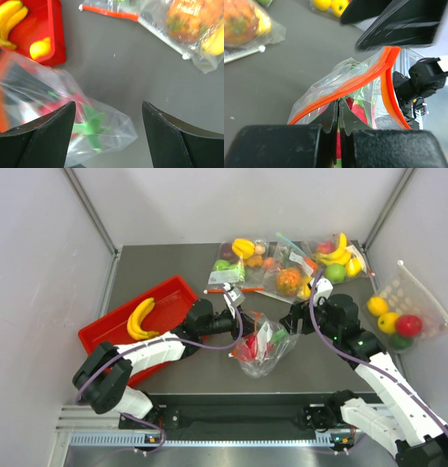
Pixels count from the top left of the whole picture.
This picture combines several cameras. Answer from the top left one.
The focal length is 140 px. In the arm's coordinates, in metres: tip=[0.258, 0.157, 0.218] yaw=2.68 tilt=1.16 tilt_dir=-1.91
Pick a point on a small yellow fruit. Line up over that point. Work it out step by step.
Small yellow fruit: pixel (40, 49)
Spot straight below the gripper: (131, 114)
Error right in the image ≈ -0.239 m
Error up in the image ≈ 0.176 m
Image right, in the arm's axes = (cos(yaw), sin(yaw)) = (cos(2.68), sin(2.68)) = (-0.895, 0.445)
Image up, in the arm's axes = (-sin(yaw), cos(yaw)) = (-0.445, -0.895)
Move = error right × image right + error up × image up = -0.239 × (-0.895, 0.445) + 0.176 × (-0.445, -0.895) = (0.136, -0.264) m
Goal = tip + move = (0.258, 0.157) + (0.136, -0.264) = (0.394, -0.107) m
Length of the move = √(0.136² + (-0.264)²) = 0.297 m
Lined up before moving (within 0.02 m)? 0.297 ≥ 0.02, so no
